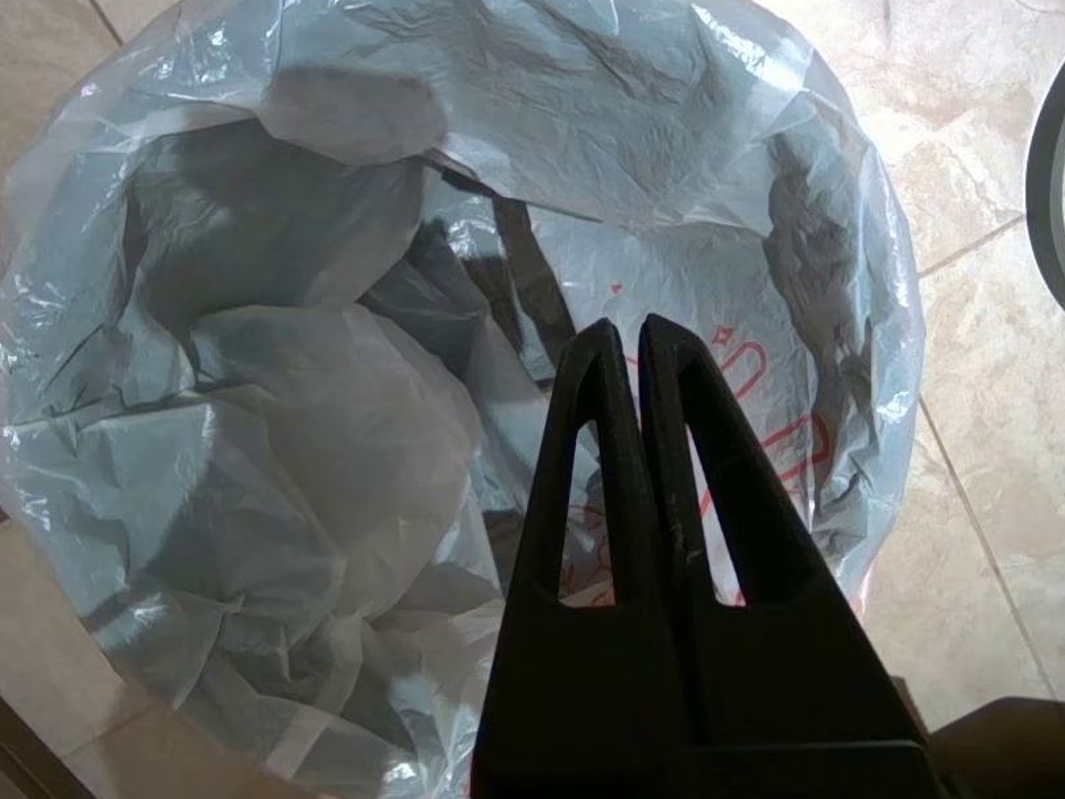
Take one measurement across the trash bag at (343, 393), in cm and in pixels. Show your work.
True span ≈ 24.2 cm
Endpoints: (47, 558), (850, 112)
Span in the image = √((850 - 47)² + (558 - 112)²) = 919 px
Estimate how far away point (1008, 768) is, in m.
0.630
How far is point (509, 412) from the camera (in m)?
0.397
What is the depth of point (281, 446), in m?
0.307
